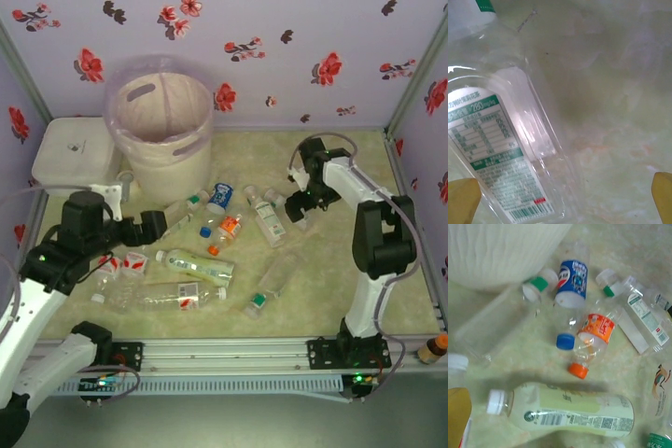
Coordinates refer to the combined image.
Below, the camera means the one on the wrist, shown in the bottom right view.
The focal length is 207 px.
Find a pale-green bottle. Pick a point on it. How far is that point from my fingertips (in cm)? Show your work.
Where the fingertips would meet: at (572, 386), depth ~ 9.5 cm
Pale-green bottle: at (575, 409), depth ~ 28.4 cm
Ahead = object depth - fingertip depth = 28.4 - 9.5 = 18.9 cm
Right of the fingertips ~ 0.6 cm
Down from the fingertips ~ 9.1 cm
Distance = sqrt(ahead**2 + right**2 + down**2) = sqrt(18.9**2 + 0.6**2 + 9.1**2) = 21.0 cm
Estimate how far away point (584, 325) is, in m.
0.374
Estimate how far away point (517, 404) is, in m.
0.261
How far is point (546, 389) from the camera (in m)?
0.284
